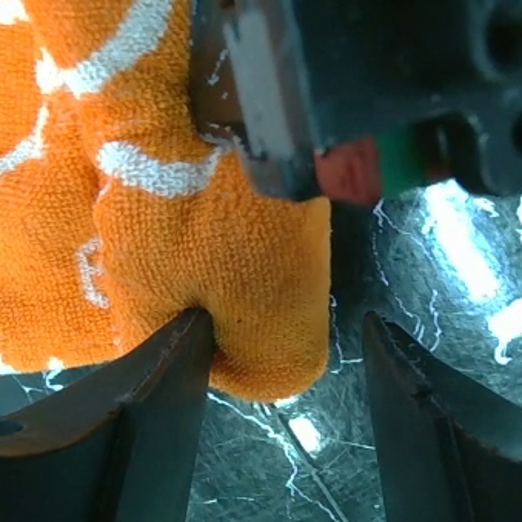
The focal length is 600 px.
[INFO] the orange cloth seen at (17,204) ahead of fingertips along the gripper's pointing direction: 19 mm
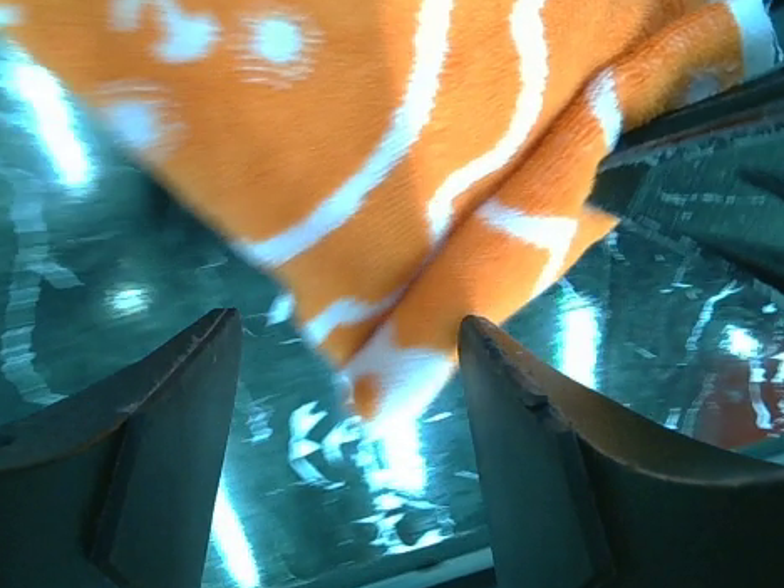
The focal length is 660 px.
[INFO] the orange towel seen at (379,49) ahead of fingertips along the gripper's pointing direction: 38 mm
